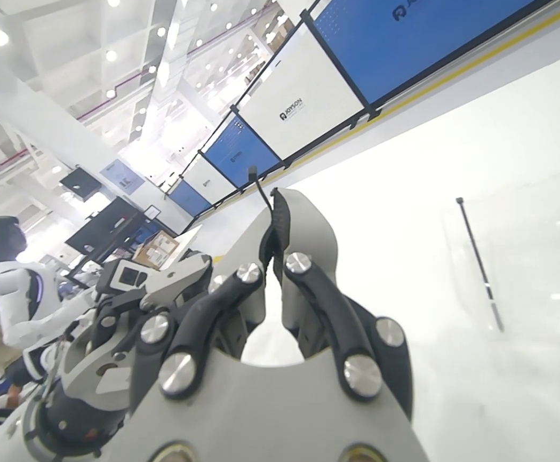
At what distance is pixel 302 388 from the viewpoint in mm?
58

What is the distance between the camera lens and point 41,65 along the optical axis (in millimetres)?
3355

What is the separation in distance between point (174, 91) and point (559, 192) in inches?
245.63

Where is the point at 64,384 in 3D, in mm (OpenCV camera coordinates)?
(-138, 97, 170)

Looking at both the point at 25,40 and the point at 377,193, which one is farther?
the point at 25,40

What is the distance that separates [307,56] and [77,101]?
4.344 meters

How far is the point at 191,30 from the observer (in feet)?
14.409

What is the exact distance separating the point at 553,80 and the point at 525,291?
28.1cm

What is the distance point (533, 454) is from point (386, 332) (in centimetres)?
14.4

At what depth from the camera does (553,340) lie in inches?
5.68

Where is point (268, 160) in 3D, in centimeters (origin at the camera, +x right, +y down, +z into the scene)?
(-14.1, -92.4, 301.0)

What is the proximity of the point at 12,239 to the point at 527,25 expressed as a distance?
3.311 meters

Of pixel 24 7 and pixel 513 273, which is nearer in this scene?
pixel 513 273

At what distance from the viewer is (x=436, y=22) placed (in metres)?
1.470

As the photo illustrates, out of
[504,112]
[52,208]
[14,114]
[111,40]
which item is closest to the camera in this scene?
[504,112]

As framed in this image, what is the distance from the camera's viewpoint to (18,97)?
120.94 inches

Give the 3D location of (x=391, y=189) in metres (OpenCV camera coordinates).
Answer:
(0.170, -0.065, 0.348)

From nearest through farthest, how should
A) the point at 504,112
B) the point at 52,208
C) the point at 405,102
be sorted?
1. the point at 504,112
2. the point at 405,102
3. the point at 52,208

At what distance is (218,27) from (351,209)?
21.316 ft

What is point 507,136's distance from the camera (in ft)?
0.830

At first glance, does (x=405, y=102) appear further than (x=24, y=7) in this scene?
No

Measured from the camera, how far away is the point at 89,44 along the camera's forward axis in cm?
357.7

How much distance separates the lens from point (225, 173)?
11.526 feet
